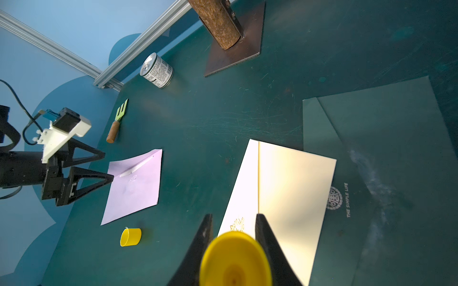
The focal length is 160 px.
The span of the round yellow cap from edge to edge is 0.037 metres.
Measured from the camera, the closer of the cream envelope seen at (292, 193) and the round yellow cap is the cream envelope.
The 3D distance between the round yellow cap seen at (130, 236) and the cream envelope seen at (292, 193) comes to 0.302 metres.
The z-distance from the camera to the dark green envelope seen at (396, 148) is 0.151 metres.
